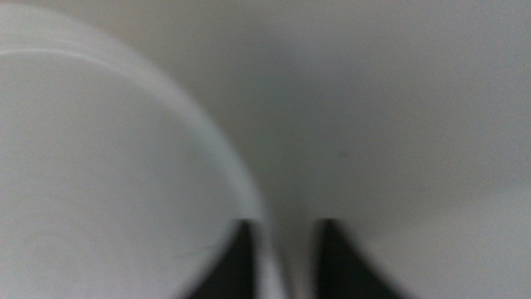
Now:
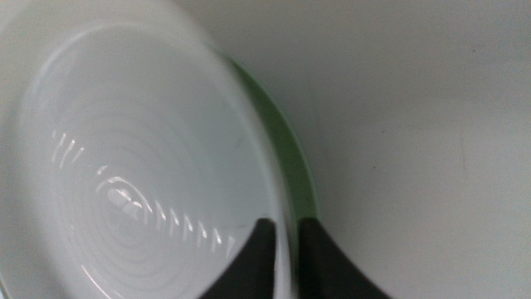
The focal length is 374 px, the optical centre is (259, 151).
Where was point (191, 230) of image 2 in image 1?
out of view
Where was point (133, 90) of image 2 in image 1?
out of view
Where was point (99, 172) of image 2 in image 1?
out of view
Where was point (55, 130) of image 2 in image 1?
out of view
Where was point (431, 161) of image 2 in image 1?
out of view
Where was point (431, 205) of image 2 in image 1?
out of view
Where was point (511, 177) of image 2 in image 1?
out of view
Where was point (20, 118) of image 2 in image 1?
out of view
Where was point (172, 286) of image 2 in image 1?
out of view
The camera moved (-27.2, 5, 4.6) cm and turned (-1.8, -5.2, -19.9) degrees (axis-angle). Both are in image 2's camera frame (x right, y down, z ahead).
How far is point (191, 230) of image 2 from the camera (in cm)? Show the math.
Same point in image 1: out of view, so can't triangulate
Depth: about 17.0 cm
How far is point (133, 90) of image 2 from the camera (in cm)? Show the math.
Same point in image 1: out of view, so can't triangulate
Depth: about 17.7 cm
